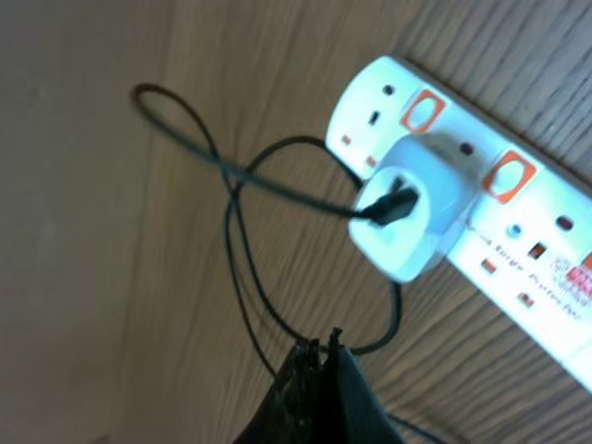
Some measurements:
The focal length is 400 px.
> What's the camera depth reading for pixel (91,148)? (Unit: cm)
47.7
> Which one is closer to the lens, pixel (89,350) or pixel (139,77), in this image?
pixel (139,77)
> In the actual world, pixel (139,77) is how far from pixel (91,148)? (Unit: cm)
10.2
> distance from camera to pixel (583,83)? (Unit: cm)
16.9
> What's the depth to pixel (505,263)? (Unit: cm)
18.9
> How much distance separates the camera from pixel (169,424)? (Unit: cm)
69.2
